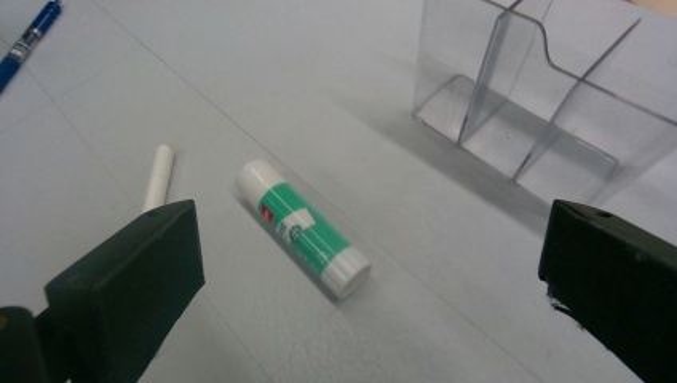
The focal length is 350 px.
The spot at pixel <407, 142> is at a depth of 240 millimeters.
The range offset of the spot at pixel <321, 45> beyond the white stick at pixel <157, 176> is 64 millimeters.
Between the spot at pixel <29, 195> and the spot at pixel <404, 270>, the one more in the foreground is the spot at pixel <404, 270>.
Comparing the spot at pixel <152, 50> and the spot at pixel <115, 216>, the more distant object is the spot at pixel <152, 50>.
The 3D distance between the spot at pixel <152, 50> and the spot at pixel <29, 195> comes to 160 millimeters.
